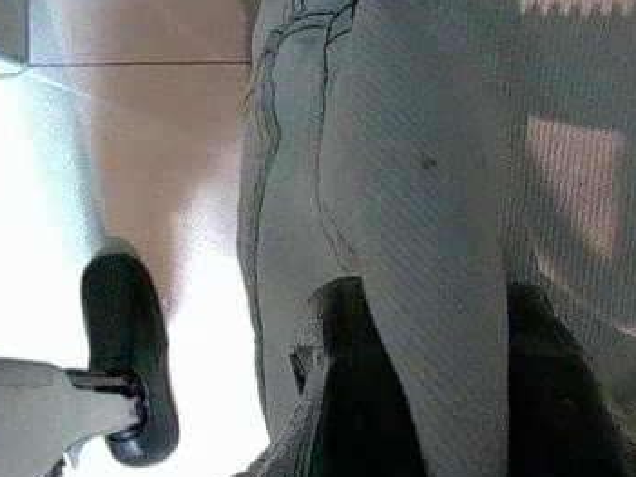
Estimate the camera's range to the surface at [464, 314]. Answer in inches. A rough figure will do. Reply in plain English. 3 inches or so.
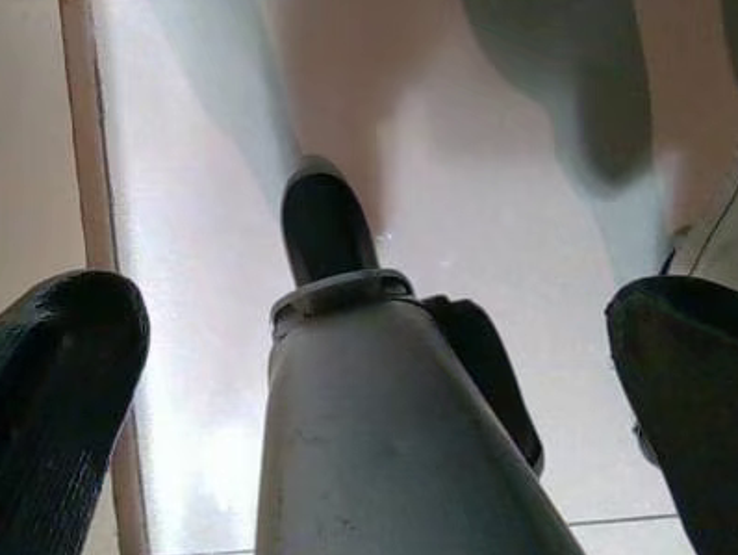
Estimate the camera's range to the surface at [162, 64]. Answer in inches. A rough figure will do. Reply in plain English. 22 inches or so.
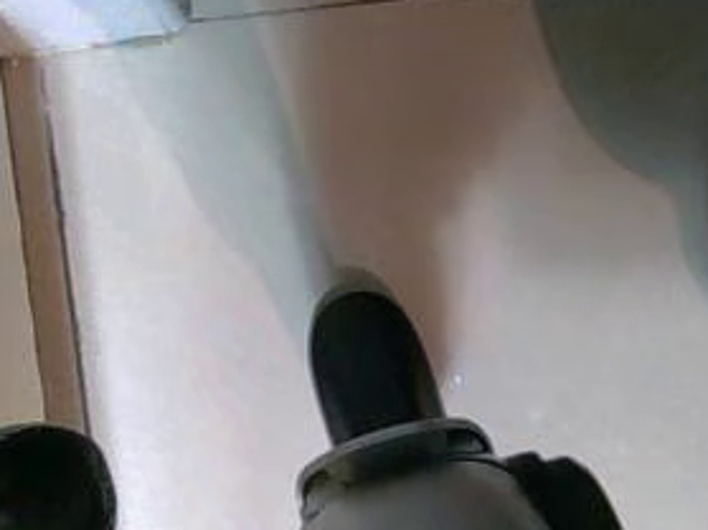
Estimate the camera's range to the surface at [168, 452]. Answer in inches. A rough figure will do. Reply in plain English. 24 inches or so.
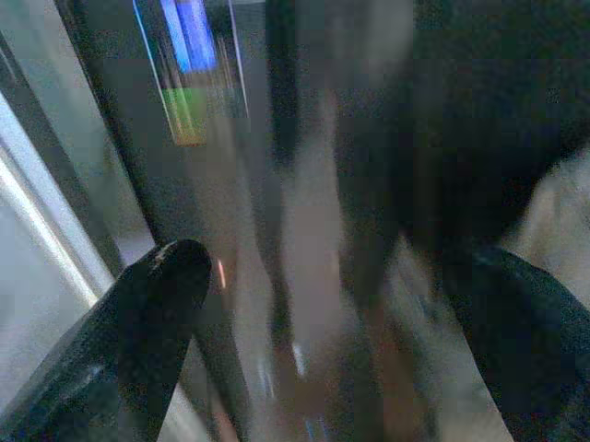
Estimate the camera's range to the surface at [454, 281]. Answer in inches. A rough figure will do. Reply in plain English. 4 inches or so.
